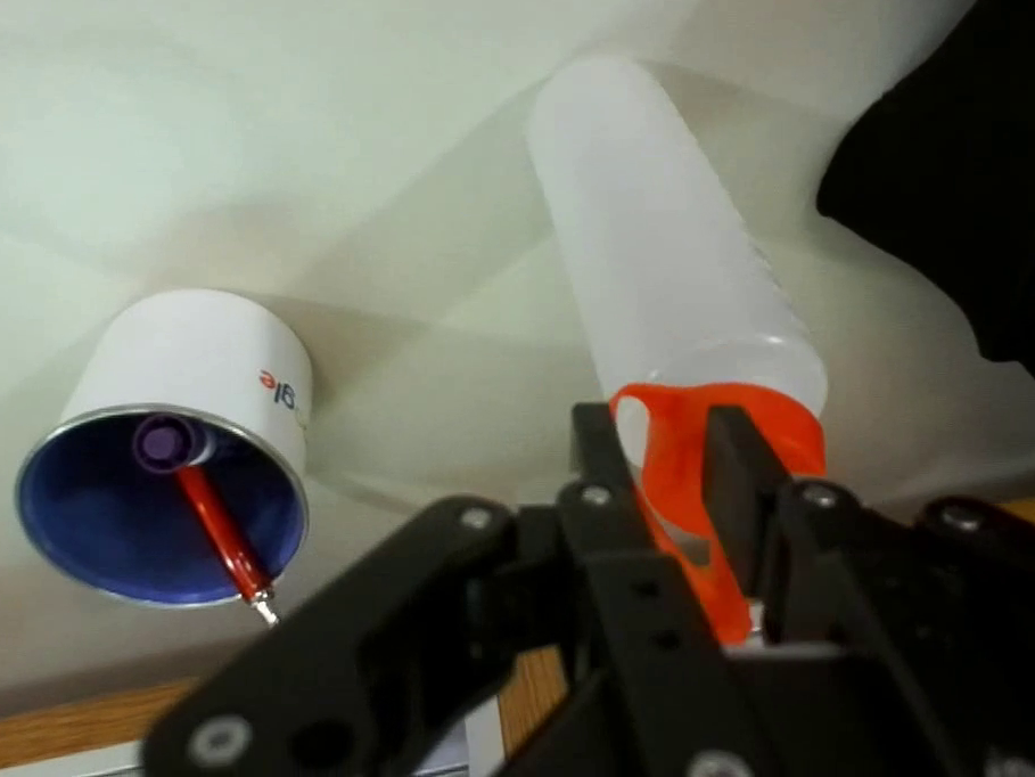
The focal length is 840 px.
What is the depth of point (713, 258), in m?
0.196
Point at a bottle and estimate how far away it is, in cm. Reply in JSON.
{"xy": [695, 328], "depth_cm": 17.8}
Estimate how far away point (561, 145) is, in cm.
26.4
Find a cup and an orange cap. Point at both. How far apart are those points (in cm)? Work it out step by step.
Cup: at (198, 365), depth ≈ 28.5 cm
Orange cap: at (679, 405), depth ≈ 17.4 cm
Offset in the image plane ≈ 14.1 cm
Depth offset = 28.5 - 17.4 = 11.1 cm
Total distance = √(offset in the image plane² + depth offset²) = √(14.1² + 11.1²) = 17.9 cm
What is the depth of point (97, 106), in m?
0.298
